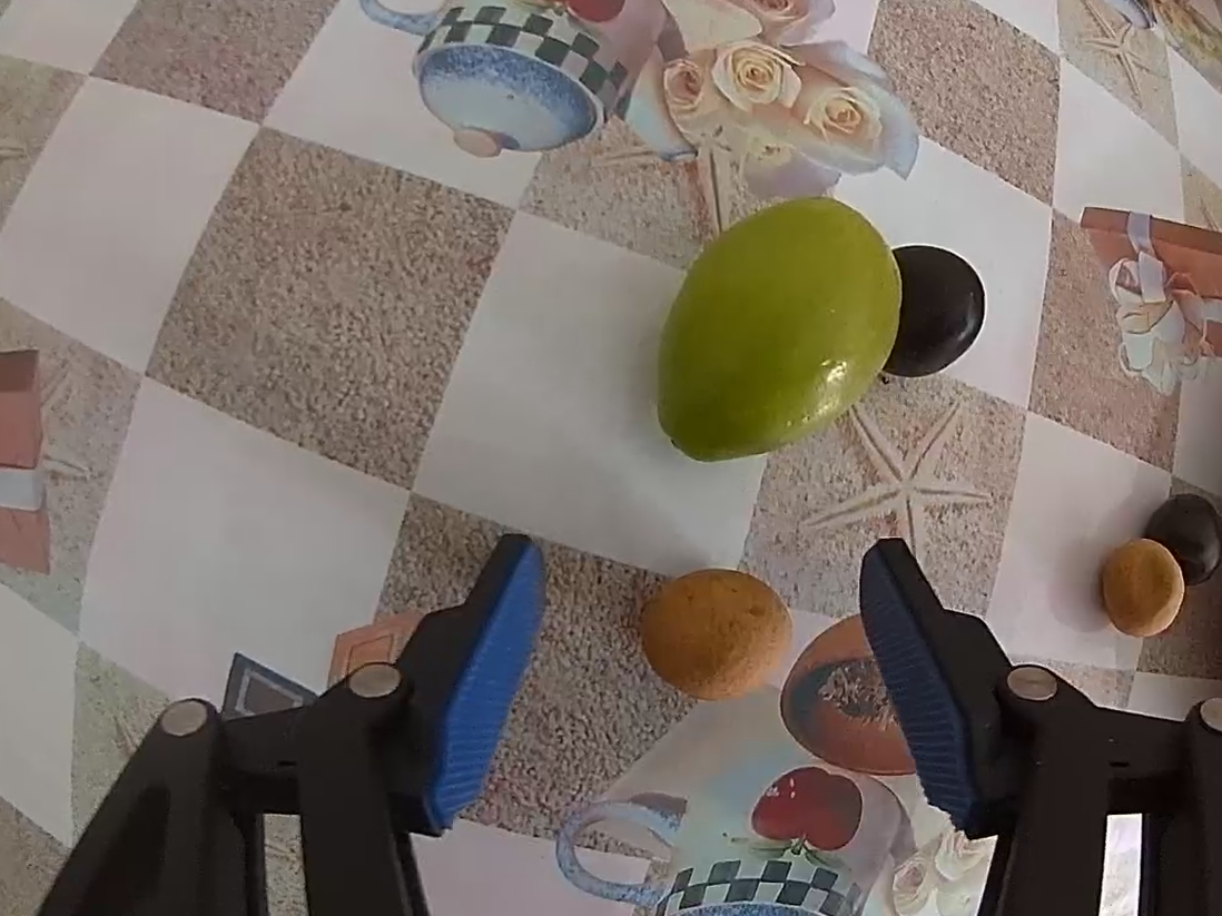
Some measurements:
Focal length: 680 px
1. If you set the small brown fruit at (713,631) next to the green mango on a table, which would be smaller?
The small brown fruit
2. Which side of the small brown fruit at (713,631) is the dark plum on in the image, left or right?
Right
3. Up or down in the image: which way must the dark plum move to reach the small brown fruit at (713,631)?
Down
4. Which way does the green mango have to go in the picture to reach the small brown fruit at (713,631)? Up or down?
Down
